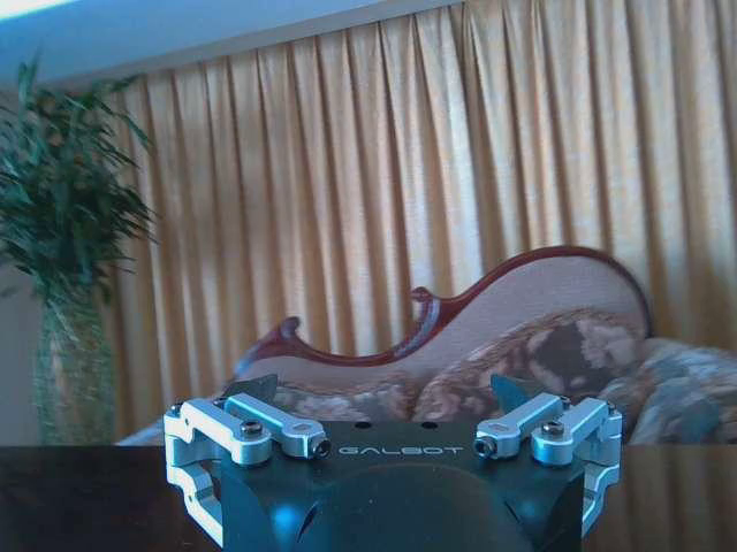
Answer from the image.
Query: what is distance of point (188,114) to the camera
A rough figure will do.
Result: about 2.6 m
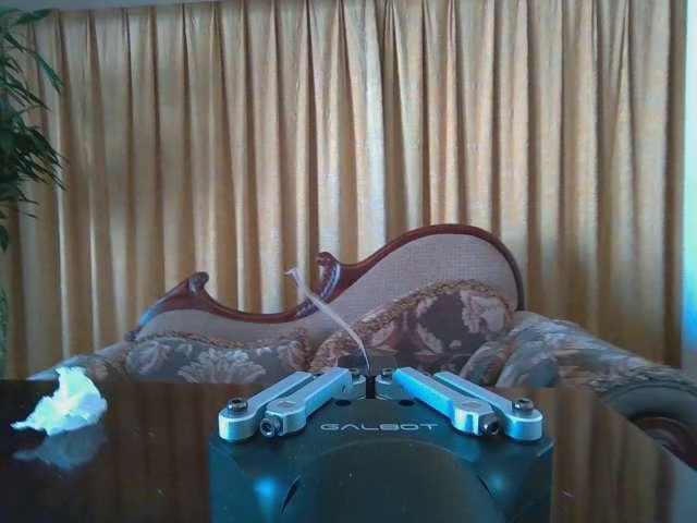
Query: what is distance of point (261,15) to the camera
A rough figure will do.
Result: about 2.3 m
